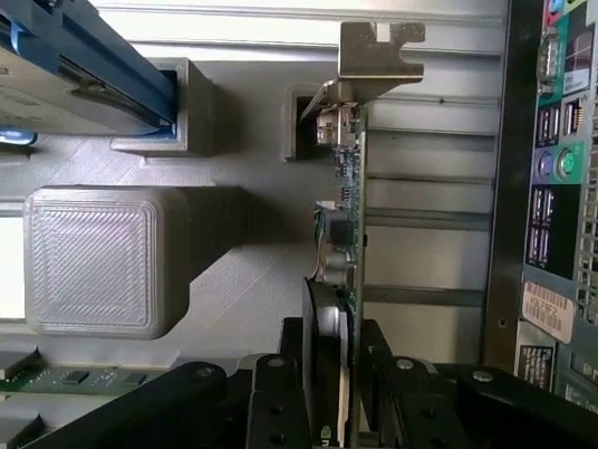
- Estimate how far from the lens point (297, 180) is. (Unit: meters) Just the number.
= 0.22
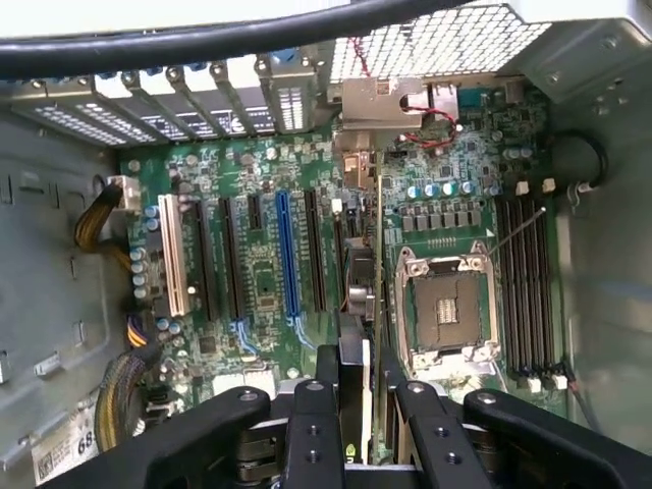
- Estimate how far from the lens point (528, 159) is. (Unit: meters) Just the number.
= 0.30
